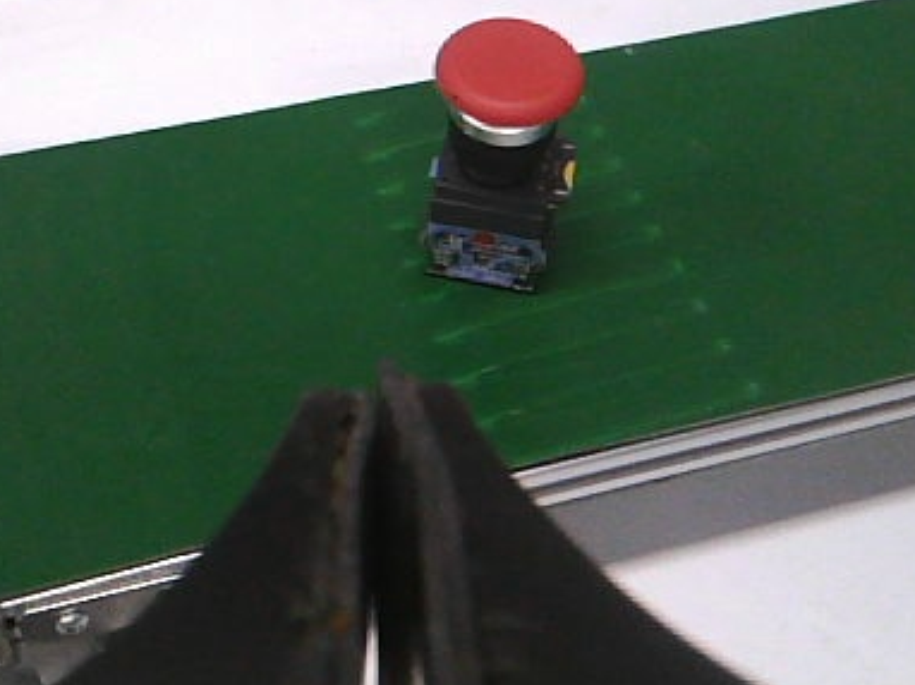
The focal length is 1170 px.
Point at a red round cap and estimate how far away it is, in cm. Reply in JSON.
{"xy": [506, 70], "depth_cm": 29.3}
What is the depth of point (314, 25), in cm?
52.5
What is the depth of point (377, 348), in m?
0.329
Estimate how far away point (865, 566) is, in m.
0.358
